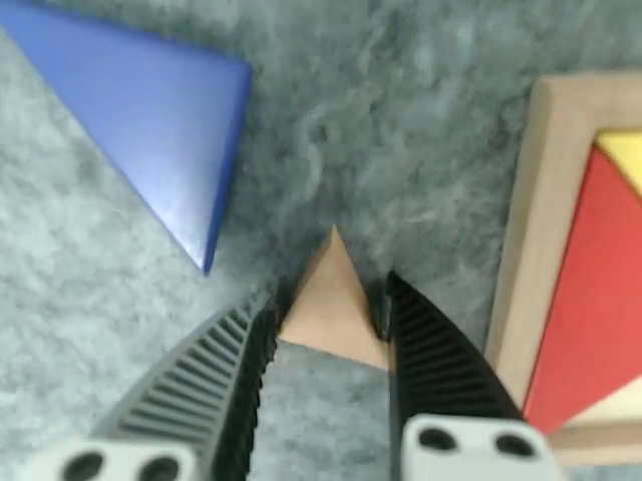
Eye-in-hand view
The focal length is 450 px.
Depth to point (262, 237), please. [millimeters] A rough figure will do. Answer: 106 mm
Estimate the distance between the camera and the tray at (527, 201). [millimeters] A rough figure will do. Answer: 96 mm
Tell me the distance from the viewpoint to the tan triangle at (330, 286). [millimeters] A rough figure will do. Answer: 103 mm
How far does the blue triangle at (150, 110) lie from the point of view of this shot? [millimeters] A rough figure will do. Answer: 83 mm
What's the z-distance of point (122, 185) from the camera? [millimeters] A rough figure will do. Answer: 98 mm
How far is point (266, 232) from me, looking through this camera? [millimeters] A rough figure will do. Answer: 105 mm
